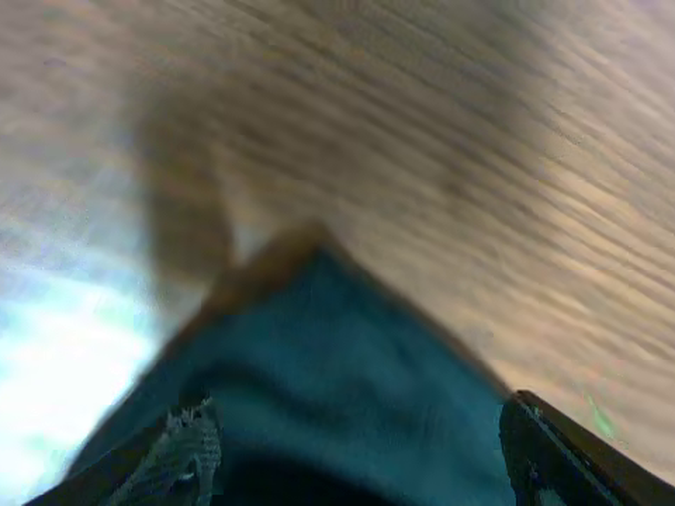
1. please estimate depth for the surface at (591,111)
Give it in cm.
13.9 centimetres.
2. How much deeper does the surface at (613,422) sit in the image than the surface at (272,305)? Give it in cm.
4.3 centimetres.
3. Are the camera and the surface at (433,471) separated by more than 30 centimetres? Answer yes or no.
No.
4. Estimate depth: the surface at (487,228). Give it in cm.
13.9 centimetres.
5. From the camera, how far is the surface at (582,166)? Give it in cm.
14.2 centimetres.
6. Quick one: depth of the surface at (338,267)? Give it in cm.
13.0 centimetres.
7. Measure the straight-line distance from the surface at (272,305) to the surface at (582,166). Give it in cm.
10.7 centimetres.
